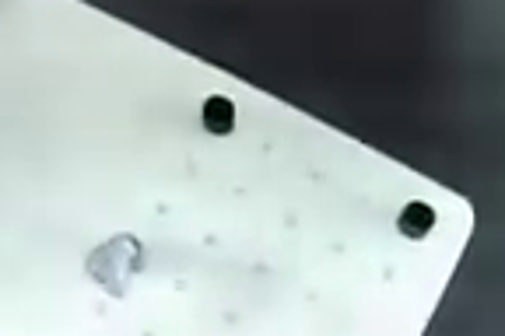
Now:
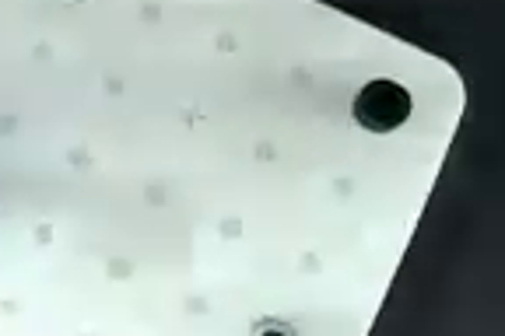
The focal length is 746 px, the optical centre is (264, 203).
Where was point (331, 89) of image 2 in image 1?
[383, 207]
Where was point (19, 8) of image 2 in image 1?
[177, 134]
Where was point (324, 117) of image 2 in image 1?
[377, 226]
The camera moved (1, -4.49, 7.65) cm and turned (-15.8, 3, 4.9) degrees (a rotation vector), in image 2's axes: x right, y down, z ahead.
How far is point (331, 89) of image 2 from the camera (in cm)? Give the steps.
Same point in image 1: (383, 207)
Lens distortion: small
Without the rotation = (383, 207) rotated by (15.8, -3, -4.9) degrees = (338, -12)
Disparity in y = -12 - 89 = -101 px
Pixels from centre = -12 - 203 = -215 px
Depth = (focal length · move down - pixels from centre · move ahead) / disparity = (746 · (-4.49) - (-215) · 7.65) / (-101) = (-3349.54 - (-1644.75)) / (-101) = -1704.79 / (-101) = 16.9 cm
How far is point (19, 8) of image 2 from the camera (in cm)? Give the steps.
Same point in image 1: (177, 134)
Lens distortion: too large to triangulate
Depth by eye ≈ 17.4 cm
